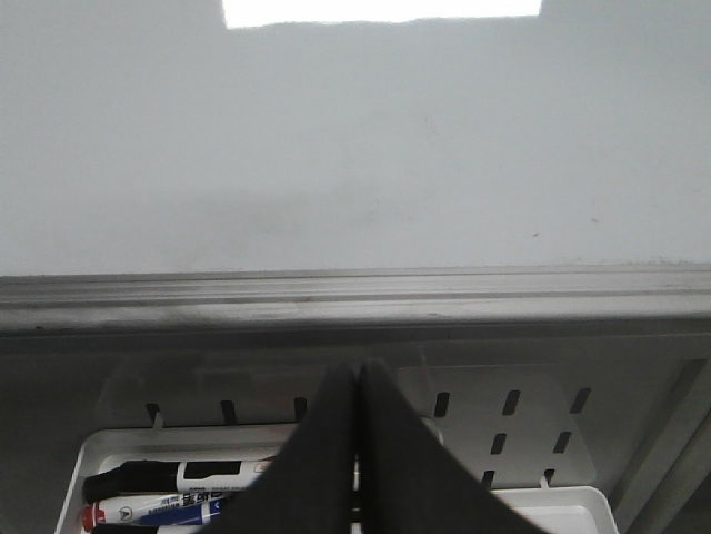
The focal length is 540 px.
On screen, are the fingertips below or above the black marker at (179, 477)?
above

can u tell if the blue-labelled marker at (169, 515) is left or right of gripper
left

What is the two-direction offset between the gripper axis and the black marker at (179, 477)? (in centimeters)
left 9.5 centimeters, down 14.3 centimeters

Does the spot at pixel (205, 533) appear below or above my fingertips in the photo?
below

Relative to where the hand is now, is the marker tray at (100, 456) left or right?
left

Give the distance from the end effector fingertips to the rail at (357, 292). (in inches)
3.2 inches

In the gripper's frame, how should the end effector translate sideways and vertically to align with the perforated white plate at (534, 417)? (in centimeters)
right 10.3 centimeters, down 12.8 centimeters

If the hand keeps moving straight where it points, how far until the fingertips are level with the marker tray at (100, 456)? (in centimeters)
15.1 centimeters

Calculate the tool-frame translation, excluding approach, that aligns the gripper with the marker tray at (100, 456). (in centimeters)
left 14.3 centimeters, down 14.1 centimeters

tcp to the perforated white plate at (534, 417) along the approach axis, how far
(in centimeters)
16.4 centimeters

